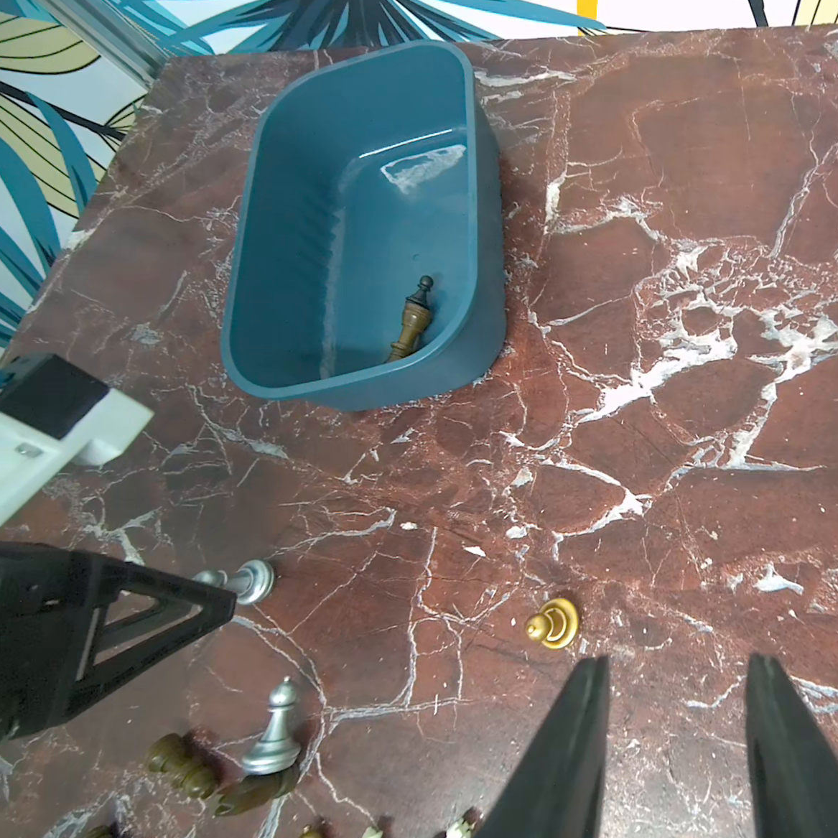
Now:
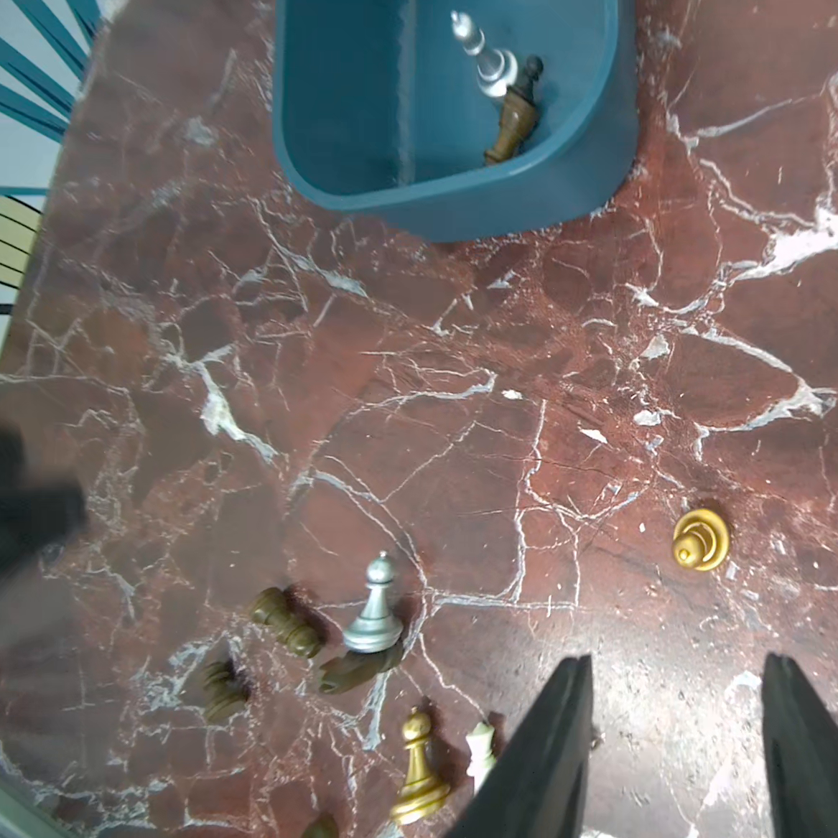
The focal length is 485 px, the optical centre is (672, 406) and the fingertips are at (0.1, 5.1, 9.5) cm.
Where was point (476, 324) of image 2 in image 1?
[380, 472]
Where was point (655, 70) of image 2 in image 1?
[519, 282]
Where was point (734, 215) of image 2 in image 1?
[576, 377]
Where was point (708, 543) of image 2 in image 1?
[559, 625]
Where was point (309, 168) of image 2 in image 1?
[249, 366]
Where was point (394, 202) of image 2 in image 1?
[319, 389]
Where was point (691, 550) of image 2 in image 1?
[545, 630]
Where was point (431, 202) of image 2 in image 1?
[345, 388]
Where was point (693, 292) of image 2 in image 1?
[549, 434]
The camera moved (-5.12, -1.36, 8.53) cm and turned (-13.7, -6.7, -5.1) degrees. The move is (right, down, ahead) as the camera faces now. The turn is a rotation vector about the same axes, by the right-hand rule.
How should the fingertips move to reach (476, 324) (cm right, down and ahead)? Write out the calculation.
In image 1: (380, 472)
Lens distortion: small
With the camera's turn undone = (380, 472) rotated by (13.7, 6.7, 5.1) degrees = (453, 333)
Parallax in x = 453 - 476 = -23 px
Pixels from centre = 453 - 672 = -219 px
Depth = (focal length · move right - pixels from centre · move ahead) / parallax = (485 · (-5.12) - (-219) · 8.53) / (-23) = (-2483.2 - (-1868.07)) / (-23) = -615.13 / (-23) = 26.7 cm
Right of the camera ≈ -10.8 cm
Down from the camera ≈ -4.1 cm
Offset = (right, down, depth) - fingertips = (-10.8, -4.1, 26.7) - (0.1, 5.1, 9.5) = (-10.9, -9.2, 17.2) cm
Between the fingers? no
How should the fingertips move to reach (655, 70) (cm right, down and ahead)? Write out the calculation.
In image 1: (519, 282)
Lens distortion: small, but non-square pixels can throw off triangulation
Depth ≈ 24.9 cm
Right of the camera ≈ -0.9 cm
Down from the camera ≈ -16.1 cm
Offset = (right, down, depth) - fingertips = (-0.9, -16.1, 24.9) - (0.1, 5.1, 9.5) = (-1.0, -21.2, 15.4) cm
Between the fingers? no
